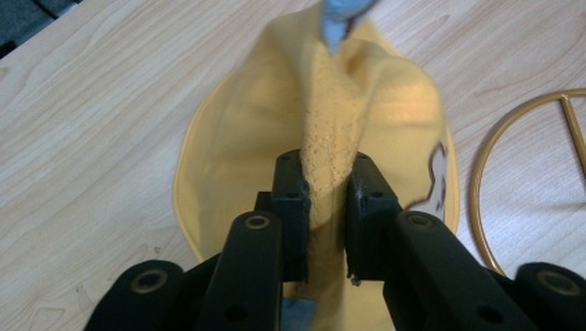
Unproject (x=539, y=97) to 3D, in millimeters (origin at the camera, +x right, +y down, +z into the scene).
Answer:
(172, -47, 206)

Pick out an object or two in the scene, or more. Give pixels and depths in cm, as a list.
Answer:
- yellow hat [325,138]: 9.3 cm

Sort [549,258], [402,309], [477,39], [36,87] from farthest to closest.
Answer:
[36,87] → [477,39] → [549,258] → [402,309]

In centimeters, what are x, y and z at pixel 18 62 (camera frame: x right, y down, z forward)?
(-22.0, -8.3, 24.0)

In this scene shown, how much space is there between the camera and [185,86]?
228mm

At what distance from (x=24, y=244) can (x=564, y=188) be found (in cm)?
38.4

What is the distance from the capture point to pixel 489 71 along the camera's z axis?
0.695 feet

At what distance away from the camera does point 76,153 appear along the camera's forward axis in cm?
22.7

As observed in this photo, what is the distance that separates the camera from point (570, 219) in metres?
0.195

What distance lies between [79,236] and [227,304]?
22.5 centimetres

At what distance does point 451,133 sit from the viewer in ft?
0.674

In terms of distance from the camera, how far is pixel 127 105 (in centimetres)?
22.9

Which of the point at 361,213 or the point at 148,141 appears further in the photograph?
the point at 148,141

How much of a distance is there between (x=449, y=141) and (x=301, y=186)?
15.9 centimetres

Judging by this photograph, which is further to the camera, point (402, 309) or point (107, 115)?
point (107, 115)

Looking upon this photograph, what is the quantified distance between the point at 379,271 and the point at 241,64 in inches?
7.50

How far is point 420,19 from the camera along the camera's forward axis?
0.220 metres

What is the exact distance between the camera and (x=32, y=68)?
0.239 m
